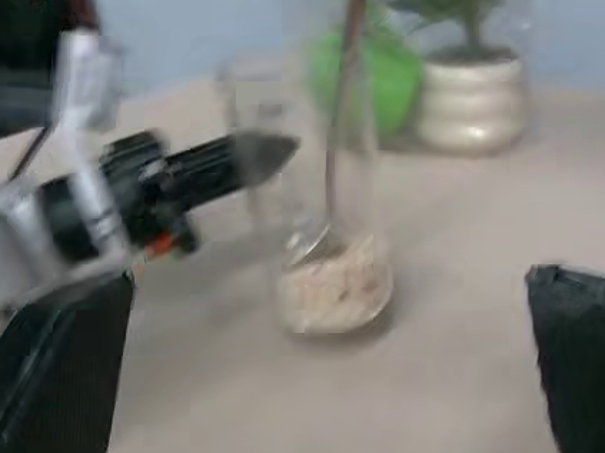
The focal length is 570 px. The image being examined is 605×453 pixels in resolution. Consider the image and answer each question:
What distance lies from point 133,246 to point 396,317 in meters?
0.144

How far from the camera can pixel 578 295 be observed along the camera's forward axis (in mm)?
83

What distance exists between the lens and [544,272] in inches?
3.72

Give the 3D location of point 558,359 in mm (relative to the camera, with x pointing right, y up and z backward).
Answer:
(40, -21, -89)

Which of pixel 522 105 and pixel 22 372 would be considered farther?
pixel 522 105

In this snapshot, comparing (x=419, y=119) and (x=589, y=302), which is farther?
(x=419, y=119)

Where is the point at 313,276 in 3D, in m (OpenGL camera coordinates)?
(0.005, -0.023, -0.262)

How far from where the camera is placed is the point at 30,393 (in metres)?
0.060

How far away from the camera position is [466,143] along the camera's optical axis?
1.549ft

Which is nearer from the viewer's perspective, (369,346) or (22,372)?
(22,372)

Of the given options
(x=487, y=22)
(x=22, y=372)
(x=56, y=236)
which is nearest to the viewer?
(x=22, y=372)

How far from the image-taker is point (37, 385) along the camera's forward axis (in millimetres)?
62

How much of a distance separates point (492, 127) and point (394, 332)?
237 mm

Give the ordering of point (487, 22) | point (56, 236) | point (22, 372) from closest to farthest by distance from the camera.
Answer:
point (22, 372), point (56, 236), point (487, 22)

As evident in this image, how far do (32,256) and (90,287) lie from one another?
0.205m

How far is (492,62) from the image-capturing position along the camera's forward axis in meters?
0.452

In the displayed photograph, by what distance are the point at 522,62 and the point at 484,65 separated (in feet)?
0.104

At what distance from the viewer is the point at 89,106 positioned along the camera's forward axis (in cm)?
26.9

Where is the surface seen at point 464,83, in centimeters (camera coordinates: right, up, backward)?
(12.8, 11.4, -45.7)

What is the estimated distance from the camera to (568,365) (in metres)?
0.086

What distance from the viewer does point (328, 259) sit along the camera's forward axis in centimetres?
26.1

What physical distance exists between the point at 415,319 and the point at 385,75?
22.9cm
